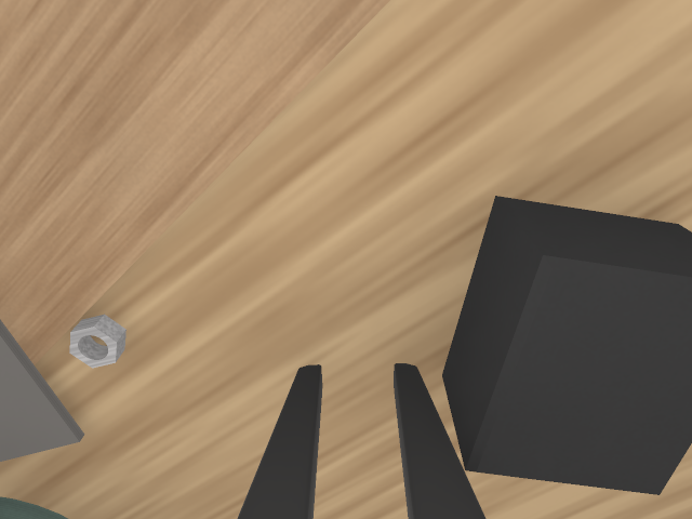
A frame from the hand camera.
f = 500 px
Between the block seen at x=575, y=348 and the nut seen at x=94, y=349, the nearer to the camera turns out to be the block.
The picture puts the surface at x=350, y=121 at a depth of 8.9cm.
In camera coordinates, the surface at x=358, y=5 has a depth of 7.9cm.
